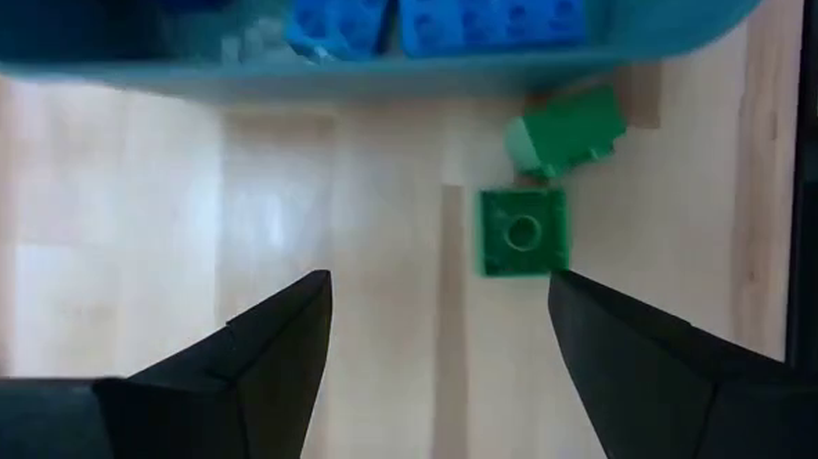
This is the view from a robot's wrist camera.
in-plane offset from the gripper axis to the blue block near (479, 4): 2 cm right; 7 cm up
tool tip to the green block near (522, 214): 7 cm
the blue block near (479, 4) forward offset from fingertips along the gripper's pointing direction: 8 cm
